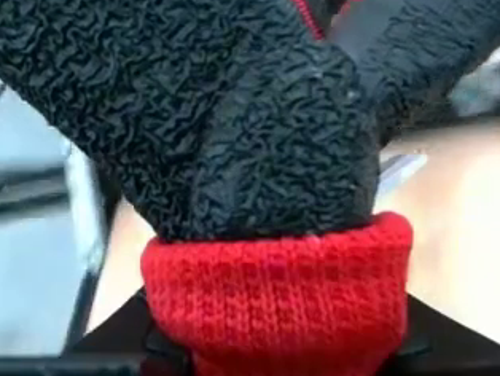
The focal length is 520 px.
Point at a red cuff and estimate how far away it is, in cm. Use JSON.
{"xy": [284, 309], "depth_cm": 5.9}
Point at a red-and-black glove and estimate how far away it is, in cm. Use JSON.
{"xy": [121, 10], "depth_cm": 6.1}
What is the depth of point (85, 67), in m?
0.063
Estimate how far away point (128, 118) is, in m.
0.064
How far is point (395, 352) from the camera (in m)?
0.059
